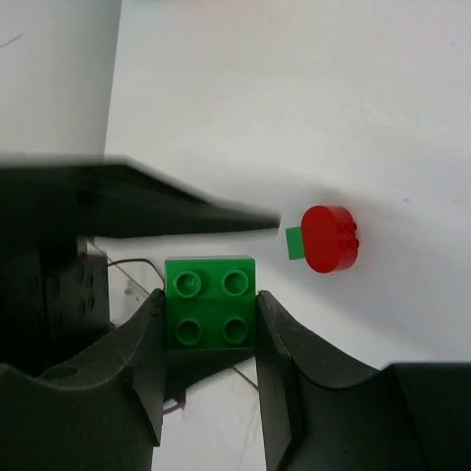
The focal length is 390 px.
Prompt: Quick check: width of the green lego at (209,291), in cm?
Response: Something like 3.0 cm.

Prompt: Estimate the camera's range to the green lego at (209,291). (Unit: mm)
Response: 131 mm.

